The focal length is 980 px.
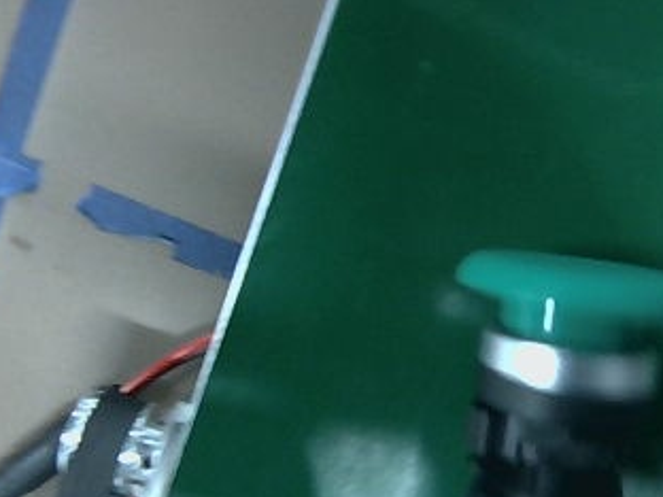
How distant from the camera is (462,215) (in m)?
0.172

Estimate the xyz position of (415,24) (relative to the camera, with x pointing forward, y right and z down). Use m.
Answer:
(0.170, 0.014, -0.038)

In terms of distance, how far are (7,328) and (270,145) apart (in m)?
0.081

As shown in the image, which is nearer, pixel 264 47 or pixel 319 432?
pixel 319 432

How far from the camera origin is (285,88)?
24.5cm

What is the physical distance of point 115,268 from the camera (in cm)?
25.4

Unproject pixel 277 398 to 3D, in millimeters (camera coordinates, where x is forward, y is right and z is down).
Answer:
(178, -10, 27)

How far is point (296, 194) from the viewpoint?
0.175 m

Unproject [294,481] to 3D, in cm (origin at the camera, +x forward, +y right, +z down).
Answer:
(17.9, -0.7, 4.3)

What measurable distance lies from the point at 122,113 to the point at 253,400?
0.099m

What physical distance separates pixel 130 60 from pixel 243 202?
4.2 cm

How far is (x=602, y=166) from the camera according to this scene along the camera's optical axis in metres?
0.169

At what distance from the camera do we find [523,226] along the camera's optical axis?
0.171 metres

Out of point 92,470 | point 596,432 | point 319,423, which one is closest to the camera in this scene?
point 596,432

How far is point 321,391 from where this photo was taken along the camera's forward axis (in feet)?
0.582

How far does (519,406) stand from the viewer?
15.9 centimetres

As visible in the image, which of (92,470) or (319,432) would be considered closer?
(319,432)

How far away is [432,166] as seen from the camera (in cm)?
17.2

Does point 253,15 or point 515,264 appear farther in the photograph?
point 253,15

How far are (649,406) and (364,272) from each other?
0.181 ft

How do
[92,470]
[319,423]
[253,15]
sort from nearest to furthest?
[319,423] < [92,470] < [253,15]

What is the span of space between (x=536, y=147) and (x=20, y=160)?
0.138 meters

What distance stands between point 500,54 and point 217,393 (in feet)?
0.255
